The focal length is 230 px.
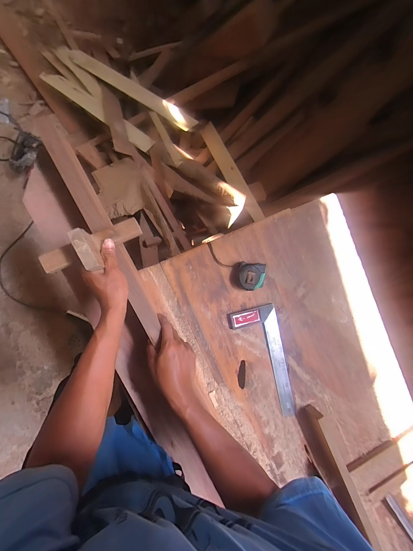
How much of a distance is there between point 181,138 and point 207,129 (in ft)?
0.65

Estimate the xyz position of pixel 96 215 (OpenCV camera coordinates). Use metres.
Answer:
(-0.212, -0.116, 0.439)

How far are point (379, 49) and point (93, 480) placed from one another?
4.897 ft

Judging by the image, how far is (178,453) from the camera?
0.53m

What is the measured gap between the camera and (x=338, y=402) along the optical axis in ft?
2.08

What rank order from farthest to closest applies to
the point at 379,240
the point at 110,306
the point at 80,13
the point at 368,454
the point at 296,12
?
the point at 379,240 → the point at 80,13 → the point at 296,12 → the point at 368,454 → the point at 110,306

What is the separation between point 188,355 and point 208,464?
0.18 metres

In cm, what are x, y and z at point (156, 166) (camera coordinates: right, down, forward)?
(-22.4, -48.9, 102.2)

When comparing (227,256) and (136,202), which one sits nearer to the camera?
(227,256)

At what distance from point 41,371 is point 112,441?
1.01 meters

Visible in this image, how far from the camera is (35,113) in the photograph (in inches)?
48.54

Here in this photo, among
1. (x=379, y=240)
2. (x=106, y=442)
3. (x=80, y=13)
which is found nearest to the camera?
(x=106, y=442)

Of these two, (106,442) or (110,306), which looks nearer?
(110,306)

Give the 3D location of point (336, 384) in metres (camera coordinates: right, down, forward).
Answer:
(0.363, 0.305, 0.637)

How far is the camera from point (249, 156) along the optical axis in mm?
1039

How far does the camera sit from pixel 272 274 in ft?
1.98

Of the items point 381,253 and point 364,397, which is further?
point 381,253

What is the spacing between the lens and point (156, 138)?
105.5 centimetres

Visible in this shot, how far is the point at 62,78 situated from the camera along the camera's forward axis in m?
1.14

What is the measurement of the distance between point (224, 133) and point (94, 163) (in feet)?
2.14

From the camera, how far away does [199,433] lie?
1.280 feet

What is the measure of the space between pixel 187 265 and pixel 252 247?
0.18 metres

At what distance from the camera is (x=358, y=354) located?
2.094 ft
